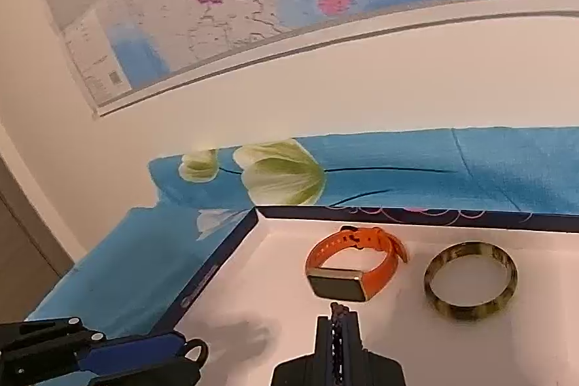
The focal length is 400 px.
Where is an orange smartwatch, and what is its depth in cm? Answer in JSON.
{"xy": [343, 285], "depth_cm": 26.6}
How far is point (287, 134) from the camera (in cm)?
42.7
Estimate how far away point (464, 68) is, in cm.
28.9
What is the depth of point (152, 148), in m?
0.577
